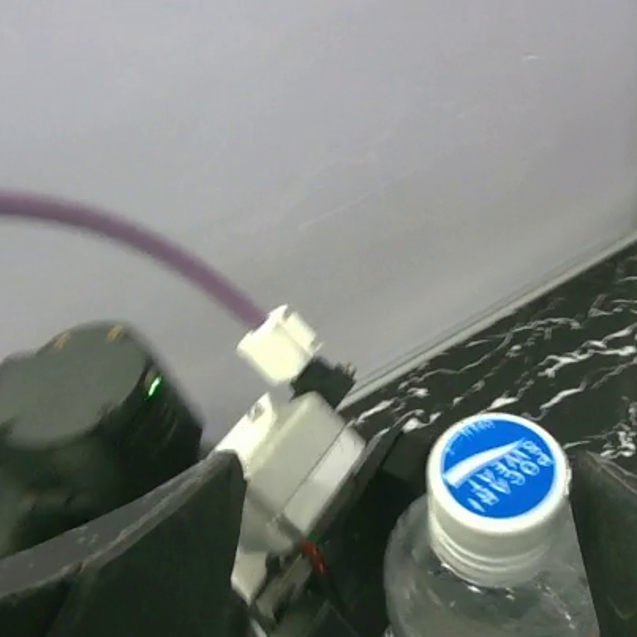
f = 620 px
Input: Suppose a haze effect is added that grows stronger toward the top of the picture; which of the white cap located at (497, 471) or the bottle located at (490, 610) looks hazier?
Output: The white cap.
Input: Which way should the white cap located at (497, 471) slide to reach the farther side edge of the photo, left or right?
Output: Left.
